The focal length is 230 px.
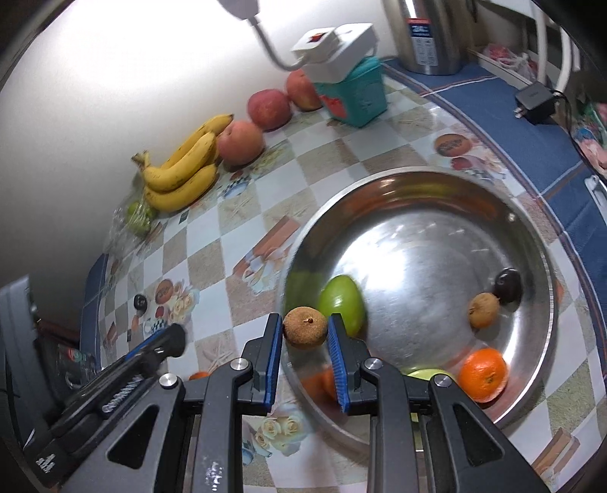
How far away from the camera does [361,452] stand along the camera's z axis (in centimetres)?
14.2

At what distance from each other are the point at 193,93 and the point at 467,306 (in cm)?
52.1

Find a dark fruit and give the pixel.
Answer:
[508,286]

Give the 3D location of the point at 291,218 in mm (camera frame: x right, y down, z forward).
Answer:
(-12, -48, 260)

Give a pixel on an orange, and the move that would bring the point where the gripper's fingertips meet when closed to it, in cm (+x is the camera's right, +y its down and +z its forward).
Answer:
[483, 374], offset (11.9, 3.9, -2.3)

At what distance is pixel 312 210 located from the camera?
9.86 inches

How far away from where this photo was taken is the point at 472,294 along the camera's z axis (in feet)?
0.509

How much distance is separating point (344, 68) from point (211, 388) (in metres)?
0.292

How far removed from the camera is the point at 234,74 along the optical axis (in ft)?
1.023

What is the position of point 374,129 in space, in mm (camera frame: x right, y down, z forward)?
(95, -173, 262)

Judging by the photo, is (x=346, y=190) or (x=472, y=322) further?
(x=346, y=190)

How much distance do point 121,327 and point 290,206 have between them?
1.328 ft

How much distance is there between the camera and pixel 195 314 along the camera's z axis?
0.271 metres

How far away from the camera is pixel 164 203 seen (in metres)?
0.360

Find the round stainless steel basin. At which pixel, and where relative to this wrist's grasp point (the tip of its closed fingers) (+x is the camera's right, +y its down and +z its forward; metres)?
(436, 197), offset (0.123, -0.095, 0.055)

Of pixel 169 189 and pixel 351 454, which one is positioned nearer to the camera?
pixel 351 454

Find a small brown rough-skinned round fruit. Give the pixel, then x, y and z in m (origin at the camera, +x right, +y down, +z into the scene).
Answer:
(305,327), at (0.002, 0.036, 0.124)

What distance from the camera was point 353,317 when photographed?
0.542 feet

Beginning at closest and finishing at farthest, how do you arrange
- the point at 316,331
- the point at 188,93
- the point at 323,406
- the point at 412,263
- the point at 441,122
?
the point at 316,331, the point at 323,406, the point at 412,263, the point at 441,122, the point at 188,93

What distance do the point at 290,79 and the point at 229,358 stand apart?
41.5cm

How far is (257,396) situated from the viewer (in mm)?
68
